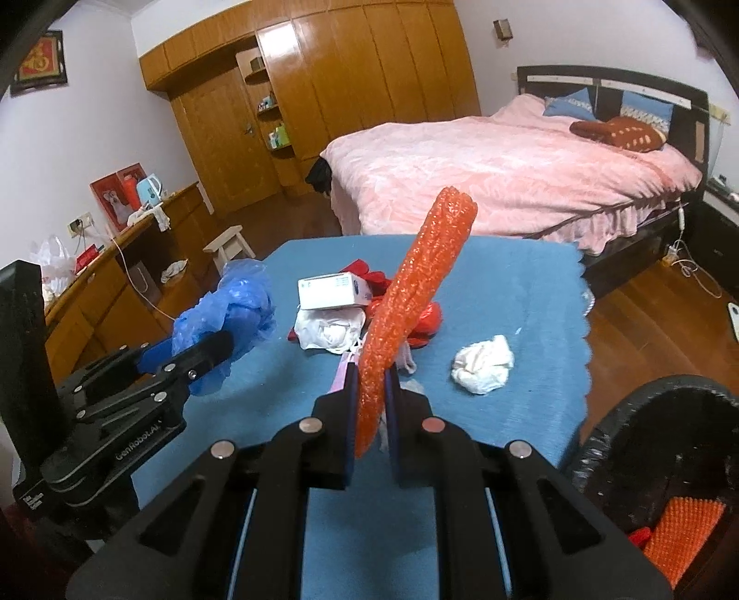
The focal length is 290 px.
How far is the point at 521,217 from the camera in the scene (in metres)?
0.59

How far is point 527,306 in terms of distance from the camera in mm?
304

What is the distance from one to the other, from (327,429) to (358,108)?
10.505 feet

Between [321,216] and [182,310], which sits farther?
[321,216]

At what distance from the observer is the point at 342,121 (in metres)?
2.54

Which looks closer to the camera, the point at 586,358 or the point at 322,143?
the point at 586,358

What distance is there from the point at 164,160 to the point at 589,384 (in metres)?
3.62

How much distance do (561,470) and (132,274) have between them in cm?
157.7

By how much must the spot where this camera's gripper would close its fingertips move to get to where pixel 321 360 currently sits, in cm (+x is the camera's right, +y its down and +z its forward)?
(-5.8, 3.1, 19.2)

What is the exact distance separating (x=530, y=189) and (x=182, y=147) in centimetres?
377.4

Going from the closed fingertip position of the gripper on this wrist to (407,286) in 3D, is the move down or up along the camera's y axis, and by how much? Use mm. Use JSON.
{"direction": "up", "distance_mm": 43}

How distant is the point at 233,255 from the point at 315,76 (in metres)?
2.06

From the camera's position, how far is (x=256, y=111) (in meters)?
2.43

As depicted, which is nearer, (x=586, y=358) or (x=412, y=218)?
(x=586, y=358)

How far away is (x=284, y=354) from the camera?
34.5cm

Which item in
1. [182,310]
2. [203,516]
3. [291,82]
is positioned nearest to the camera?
[203,516]

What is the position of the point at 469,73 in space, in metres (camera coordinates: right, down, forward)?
(1.175, -2.740, 2.386)

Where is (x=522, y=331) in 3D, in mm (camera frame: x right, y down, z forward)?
(166, 31, 279)

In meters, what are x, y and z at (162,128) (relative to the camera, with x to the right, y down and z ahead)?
(-2.404, -2.018, 2.112)

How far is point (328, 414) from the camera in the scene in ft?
0.28

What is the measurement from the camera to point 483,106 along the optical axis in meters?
2.63

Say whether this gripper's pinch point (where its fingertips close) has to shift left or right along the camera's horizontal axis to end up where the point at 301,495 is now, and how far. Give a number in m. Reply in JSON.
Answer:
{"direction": "left", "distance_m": 0.017}

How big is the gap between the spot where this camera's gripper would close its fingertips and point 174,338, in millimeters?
129

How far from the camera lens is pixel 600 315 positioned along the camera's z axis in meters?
0.79

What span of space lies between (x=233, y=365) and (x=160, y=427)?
0.28 meters

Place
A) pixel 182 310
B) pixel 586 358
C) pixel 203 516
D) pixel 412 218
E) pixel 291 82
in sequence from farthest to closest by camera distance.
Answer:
pixel 291 82 → pixel 182 310 → pixel 412 218 → pixel 586 358 → pixel 203 516

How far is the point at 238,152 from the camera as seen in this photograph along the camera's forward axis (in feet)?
9.41
